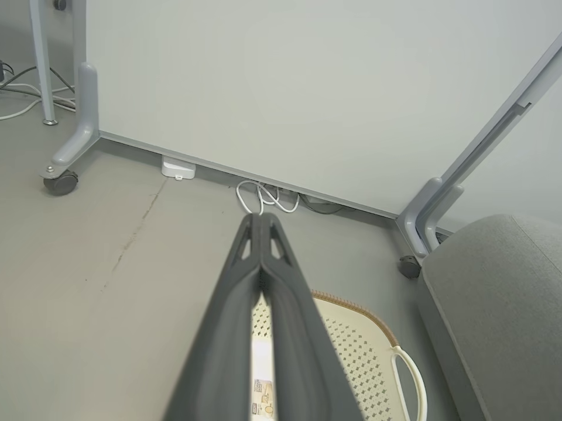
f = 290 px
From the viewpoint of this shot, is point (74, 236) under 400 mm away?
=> No.
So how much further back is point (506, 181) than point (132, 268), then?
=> Close to 285 mm.
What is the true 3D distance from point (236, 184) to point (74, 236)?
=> 441 mm
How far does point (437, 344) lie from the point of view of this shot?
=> Looks like 606 mm.
